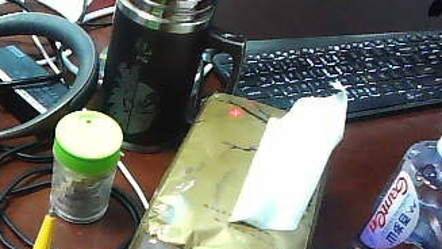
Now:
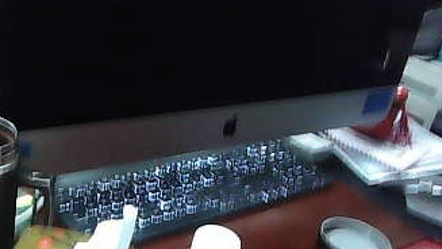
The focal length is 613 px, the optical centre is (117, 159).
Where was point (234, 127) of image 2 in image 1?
out of view
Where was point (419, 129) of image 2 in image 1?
out of view
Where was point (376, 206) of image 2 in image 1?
out of view
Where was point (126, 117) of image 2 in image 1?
out of view
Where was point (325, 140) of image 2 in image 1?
out of view
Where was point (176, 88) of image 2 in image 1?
out of view
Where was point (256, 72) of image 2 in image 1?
out of view
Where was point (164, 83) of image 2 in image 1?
out of view
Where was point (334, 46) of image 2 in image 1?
out of view
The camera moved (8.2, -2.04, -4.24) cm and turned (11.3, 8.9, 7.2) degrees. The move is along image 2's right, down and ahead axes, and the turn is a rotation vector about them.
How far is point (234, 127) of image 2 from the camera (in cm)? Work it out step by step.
Match in image 1: out of view, so can't triangulate
Estimated depth ~ 80.4 cm
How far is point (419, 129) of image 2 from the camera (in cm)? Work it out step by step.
Match in image 1: out of view, so can't triangulate
Estimated depth ~ 108.3 cm
